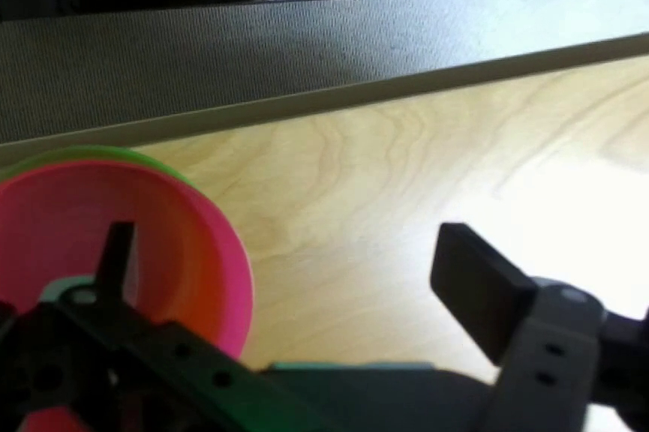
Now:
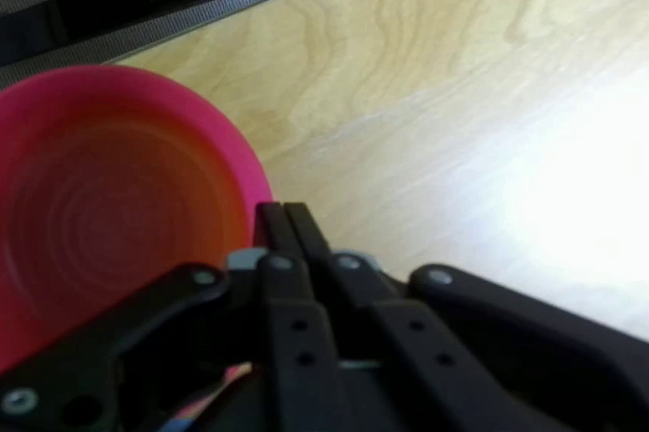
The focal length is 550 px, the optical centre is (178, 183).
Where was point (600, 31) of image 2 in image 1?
[569, 206]
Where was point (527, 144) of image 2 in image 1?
hidden
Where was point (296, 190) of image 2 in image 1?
[275, 292]
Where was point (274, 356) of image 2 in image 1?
on the gripper
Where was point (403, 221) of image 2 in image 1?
[360, 336]
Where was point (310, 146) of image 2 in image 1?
[298, 255]
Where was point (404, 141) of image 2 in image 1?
[379, 267]
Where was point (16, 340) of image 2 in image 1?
hidden
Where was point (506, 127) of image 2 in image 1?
hidden
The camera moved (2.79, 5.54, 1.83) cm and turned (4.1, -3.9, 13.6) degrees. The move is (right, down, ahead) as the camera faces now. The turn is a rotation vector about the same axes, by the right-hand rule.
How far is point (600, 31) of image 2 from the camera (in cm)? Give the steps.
Same point in image 1: (569, 206)
Lens distortion: small
Without the rotation = (569, 206) rotated by (-4.1, 3.9, -13.6) degrees = (627, 145)
Shift in y = 145 - 31 = 114 px
Pixels from centre = 145 - 183 = -38 px
Depth = (focal length * move down - pixels from centre * move ahead) / shift = (550 * 5.54 - (-38) * 1.83) / 114 = (3047 - (-69.54)) / 114 = 3116.54 / 114 = 27.3 cm
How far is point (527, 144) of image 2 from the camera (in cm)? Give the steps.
Same point in image 1: hidden, so can't triangulate
Depth: about 26.5 cm
